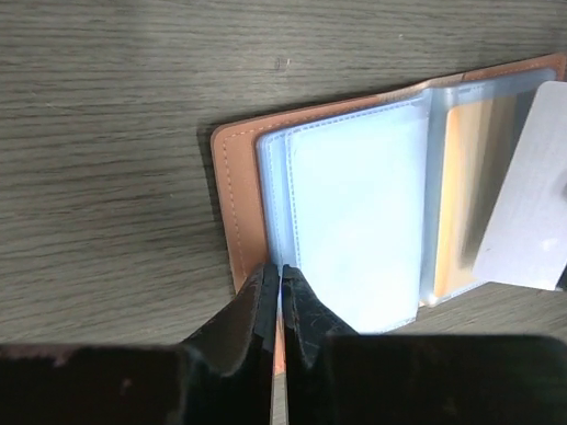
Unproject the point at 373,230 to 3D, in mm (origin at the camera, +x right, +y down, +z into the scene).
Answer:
(34, 7, 163)

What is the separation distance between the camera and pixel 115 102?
0.117 metres

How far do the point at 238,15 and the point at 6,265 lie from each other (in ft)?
0.316

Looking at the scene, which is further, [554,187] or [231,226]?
[554,187]

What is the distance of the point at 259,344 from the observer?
0.257 ft

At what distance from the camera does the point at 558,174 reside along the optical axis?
160mm

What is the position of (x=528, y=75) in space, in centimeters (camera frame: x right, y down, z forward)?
(9.8, -5.5, 17.2)

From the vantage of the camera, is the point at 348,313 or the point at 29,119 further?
the point at 348,313

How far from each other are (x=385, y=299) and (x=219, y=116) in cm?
10.3

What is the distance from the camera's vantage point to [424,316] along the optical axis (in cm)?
21.2

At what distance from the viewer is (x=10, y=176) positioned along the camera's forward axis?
0.370 feet

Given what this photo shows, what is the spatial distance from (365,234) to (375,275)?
0.067 feet

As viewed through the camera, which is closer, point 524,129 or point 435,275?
point 524,129

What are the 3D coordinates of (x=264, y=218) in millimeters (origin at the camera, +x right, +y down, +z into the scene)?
(-6, 2, 145)

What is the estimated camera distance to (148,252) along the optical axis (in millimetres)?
137

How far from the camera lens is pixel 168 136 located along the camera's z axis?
4.99 inches

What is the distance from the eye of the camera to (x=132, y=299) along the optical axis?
0.141m

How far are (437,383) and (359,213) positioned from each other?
5.03 inches

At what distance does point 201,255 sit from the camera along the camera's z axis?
14.6cm

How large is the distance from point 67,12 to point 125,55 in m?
0.016

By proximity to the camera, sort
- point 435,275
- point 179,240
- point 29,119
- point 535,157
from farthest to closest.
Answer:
1. point 435,275
2. point 535,157
3. point 179,240
4. point 29,119

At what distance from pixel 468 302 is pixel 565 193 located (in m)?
0.084

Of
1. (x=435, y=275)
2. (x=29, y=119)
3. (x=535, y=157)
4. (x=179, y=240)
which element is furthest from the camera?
(x=435, y=275)
